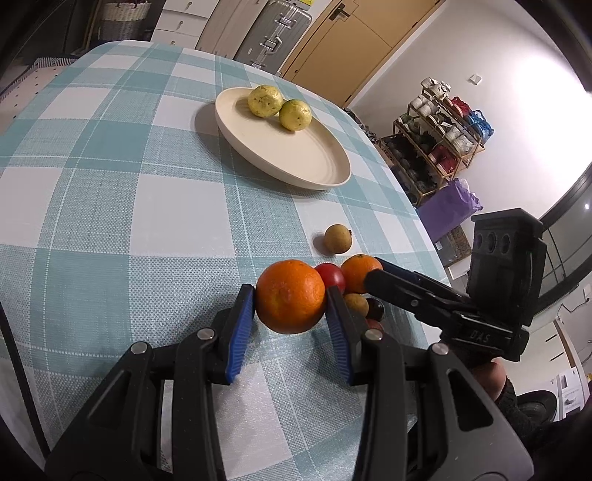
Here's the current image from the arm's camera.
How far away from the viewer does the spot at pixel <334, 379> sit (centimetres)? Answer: About 17.3 centimetres from the camera.
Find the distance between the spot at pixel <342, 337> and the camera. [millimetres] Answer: Looks like 77 millimetres.
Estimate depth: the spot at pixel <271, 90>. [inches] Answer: Estimated at 11.9 inches.
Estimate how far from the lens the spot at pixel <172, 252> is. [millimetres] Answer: Its depth is about 161 millimetres.
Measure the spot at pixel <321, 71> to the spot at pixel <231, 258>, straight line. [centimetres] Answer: 286.1 centimetres or so.
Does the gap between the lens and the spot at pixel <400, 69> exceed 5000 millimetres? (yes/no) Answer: No
